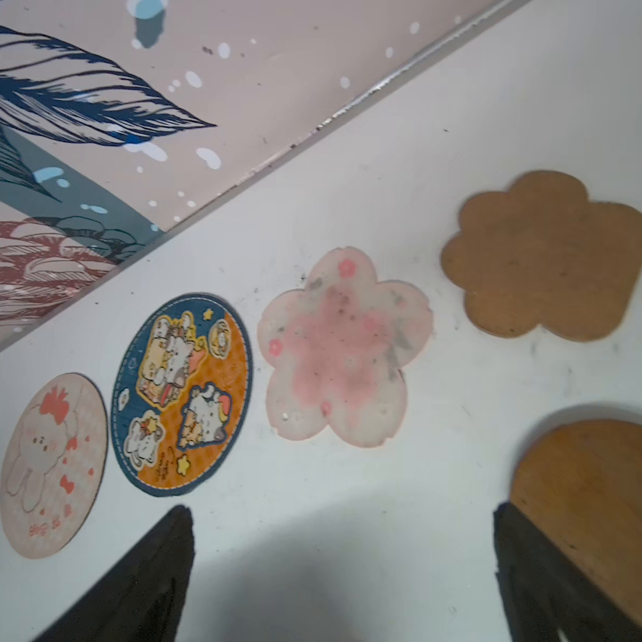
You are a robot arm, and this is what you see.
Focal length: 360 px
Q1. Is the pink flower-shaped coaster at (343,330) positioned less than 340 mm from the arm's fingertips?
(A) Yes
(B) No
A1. (A) Yes

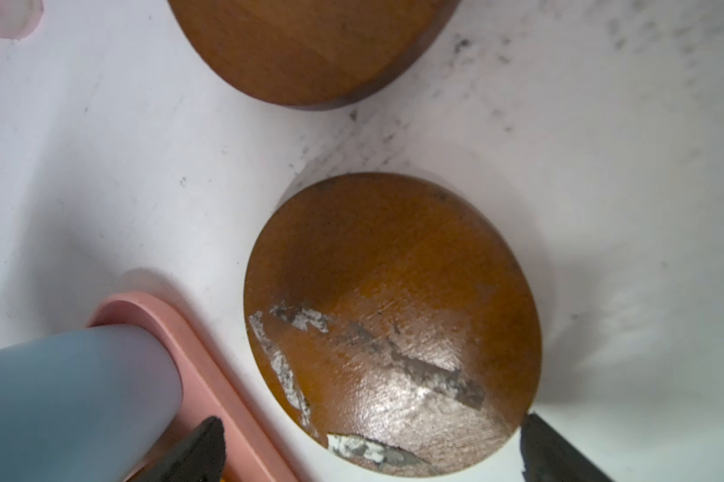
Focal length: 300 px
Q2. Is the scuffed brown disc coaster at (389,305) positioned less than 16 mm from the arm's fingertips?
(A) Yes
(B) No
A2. (B) No

